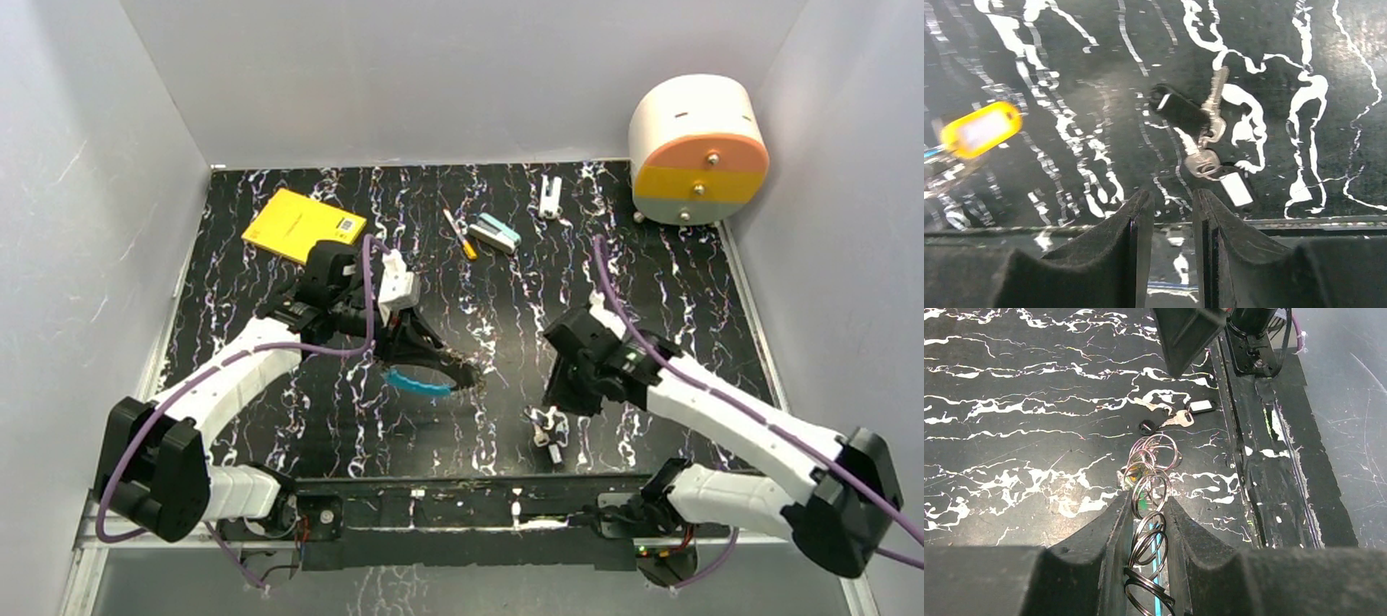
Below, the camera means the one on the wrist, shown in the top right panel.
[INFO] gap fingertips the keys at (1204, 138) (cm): 8.1
